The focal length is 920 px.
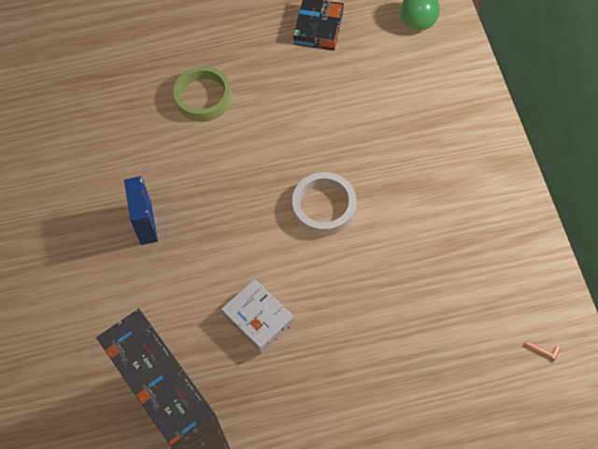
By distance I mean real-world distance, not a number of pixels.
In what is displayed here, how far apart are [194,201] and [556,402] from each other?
2.010 ft

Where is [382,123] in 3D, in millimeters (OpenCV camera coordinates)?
(135, -164, 1484)

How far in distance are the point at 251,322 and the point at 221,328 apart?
0.053m

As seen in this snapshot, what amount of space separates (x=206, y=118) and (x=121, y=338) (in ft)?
1.594

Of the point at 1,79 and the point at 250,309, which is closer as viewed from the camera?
the point at 250,309

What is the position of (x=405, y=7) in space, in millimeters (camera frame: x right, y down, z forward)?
(177, -359, 1519)

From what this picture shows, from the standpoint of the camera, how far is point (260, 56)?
154.9cm

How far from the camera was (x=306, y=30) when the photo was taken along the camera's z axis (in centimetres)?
153.6

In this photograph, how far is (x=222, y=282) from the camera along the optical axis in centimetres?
136.7

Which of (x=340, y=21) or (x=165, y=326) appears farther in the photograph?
(x=340, y=21)

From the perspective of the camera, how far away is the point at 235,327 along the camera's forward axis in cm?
132.8

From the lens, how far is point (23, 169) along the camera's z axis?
1.464m

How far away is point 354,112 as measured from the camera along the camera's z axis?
58.81 inches

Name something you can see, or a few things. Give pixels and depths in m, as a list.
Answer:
- box (140, 210): 1.329 m

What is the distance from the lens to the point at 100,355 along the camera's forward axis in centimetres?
132.2

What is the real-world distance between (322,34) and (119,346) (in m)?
0.677

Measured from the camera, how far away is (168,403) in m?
1.081

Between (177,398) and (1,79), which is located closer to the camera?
(177,398)
